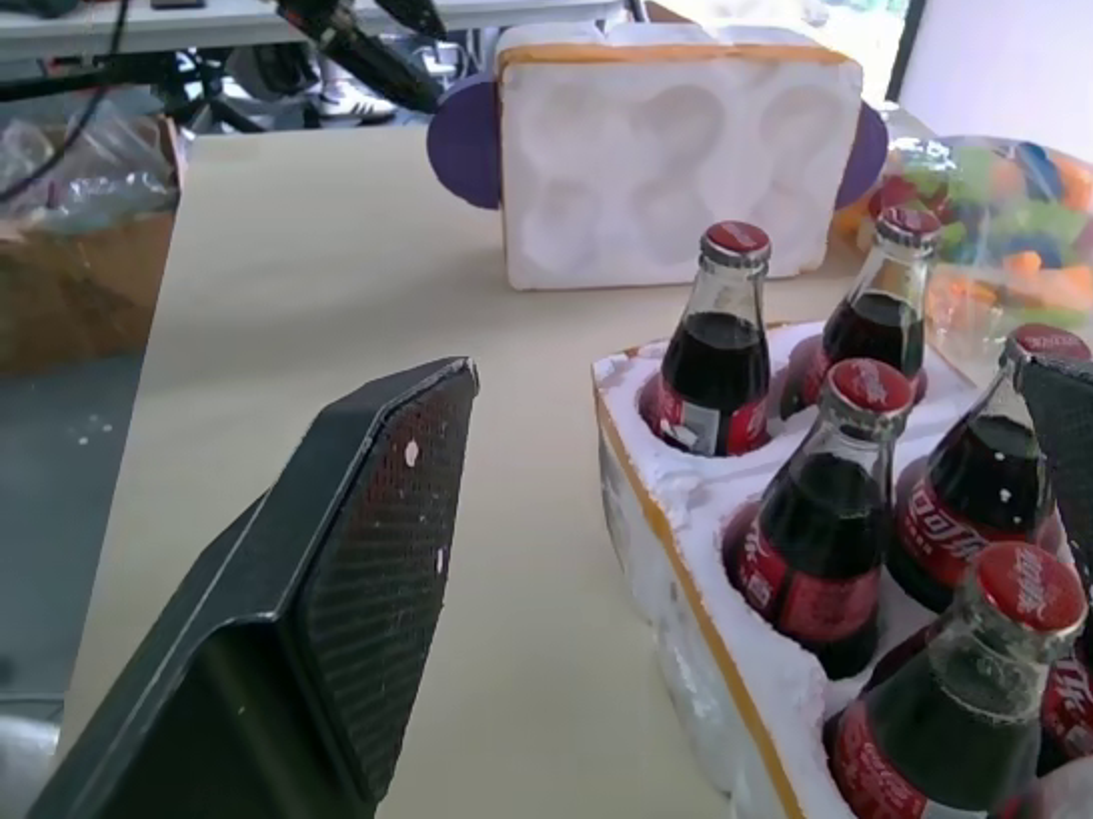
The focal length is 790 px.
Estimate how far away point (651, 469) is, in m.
0.32
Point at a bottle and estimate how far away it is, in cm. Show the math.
Position in the image: (941, 739)
Opposite edges: (919, 651), (1035, 756)
Size in the image = √((1035 - 919)² + (756 - 651)²) = 156 px
Actual size ≈ 4.1 cm
Distance = focal length × actual size / size in the image = 790 × 4.1 / 156 = 20.8 cm
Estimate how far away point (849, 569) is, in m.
0.27
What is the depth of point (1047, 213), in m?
0.62
